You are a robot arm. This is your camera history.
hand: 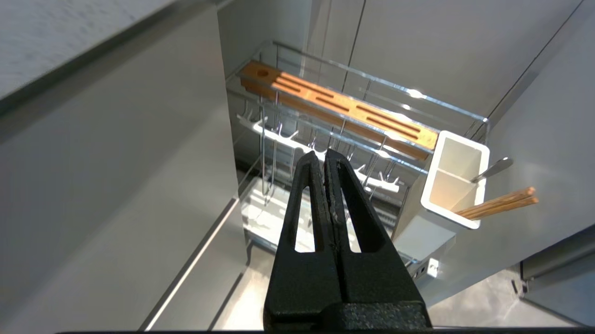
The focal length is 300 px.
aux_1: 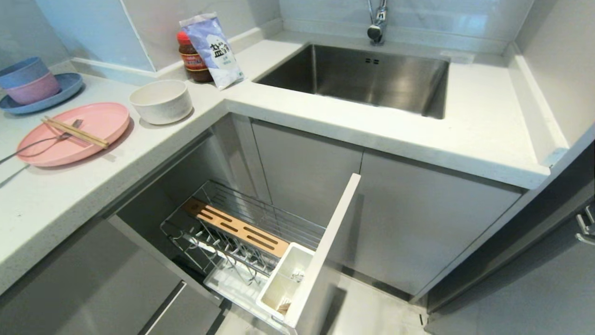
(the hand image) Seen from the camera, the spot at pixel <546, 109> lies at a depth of 0.410m.
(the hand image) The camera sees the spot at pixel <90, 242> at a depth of 0.263m.
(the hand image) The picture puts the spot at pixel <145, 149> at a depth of 0.283m.
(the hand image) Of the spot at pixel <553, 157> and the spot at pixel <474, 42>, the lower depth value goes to the spot at pixel <553, 157>.
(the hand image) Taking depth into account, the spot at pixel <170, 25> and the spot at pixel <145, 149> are 0.114m apart.
